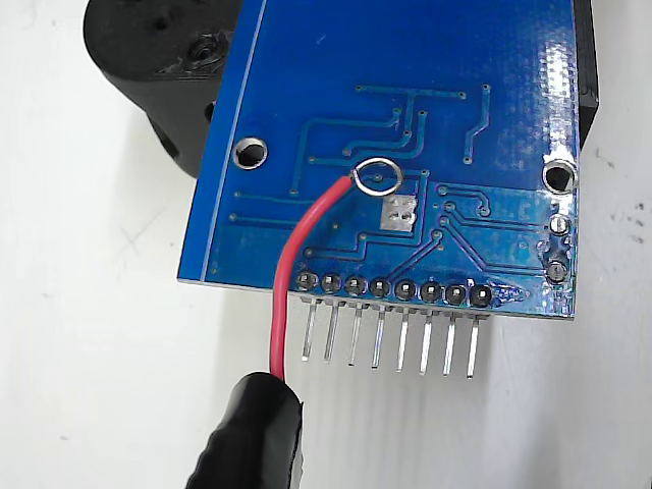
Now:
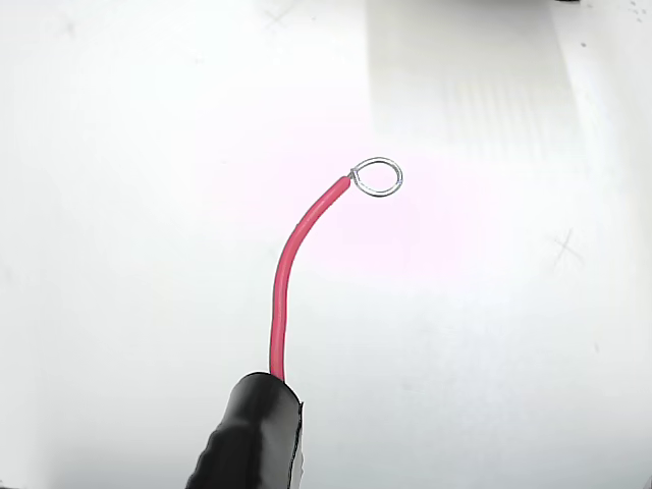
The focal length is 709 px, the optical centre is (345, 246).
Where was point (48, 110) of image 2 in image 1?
out of view
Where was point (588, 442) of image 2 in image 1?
out of view
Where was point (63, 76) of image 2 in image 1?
out of view
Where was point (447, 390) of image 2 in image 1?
out of view
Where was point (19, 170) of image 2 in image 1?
out of view
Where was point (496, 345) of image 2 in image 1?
out of view
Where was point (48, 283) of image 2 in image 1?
out of view
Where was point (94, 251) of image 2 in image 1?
out of view
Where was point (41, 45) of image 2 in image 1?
out of view
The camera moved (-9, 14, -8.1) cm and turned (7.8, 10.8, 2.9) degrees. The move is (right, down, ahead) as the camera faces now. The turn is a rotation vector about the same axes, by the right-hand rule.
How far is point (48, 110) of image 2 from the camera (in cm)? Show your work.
Same point in image 1: out of view, so can't triangulate
Depth by eye: about 28.7 cm
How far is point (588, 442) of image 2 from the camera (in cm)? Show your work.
Same point in image 1: out of view, so can't triangulate
Depth by eye: about 22.4 cm
